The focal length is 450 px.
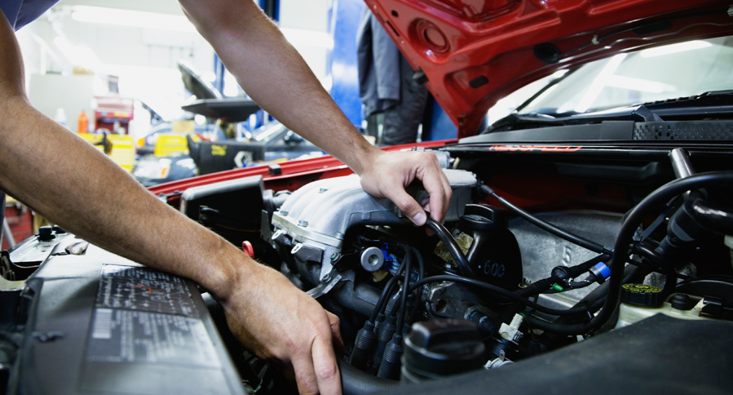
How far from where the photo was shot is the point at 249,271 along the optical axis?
0.70 metres

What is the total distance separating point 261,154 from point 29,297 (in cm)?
280

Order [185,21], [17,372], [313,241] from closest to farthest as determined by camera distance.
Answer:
[17,372]
[313,241]
[185,21]

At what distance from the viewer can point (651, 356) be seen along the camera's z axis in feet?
1.53

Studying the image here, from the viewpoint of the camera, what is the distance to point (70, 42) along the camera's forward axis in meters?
11.1

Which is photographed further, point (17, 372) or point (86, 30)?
point (86, 30)

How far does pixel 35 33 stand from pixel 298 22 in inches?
246

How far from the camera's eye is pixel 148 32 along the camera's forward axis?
11.5 meters

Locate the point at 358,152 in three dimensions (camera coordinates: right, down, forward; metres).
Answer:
(-0.02, -0.10, 1.03)

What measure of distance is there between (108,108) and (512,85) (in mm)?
6977

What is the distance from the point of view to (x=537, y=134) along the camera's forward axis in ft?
3.79

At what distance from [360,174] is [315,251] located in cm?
24

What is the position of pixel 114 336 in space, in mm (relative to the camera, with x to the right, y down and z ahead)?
(-251, 139, 452)

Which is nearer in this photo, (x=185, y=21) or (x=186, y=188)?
(x=186, y=188)

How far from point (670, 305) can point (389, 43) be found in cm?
275

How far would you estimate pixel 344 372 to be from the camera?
668 millimetres

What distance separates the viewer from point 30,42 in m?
10.6

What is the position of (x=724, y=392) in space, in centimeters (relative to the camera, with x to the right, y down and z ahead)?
(31, 17, 40)

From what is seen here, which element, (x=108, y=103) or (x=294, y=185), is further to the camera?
(x=108, y=103)

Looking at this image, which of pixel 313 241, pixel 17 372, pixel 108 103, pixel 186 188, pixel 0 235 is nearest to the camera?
pixel 17 372

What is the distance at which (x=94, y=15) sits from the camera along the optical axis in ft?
32.6

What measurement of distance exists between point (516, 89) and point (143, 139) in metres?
6.04

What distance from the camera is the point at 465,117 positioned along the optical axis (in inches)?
66.4
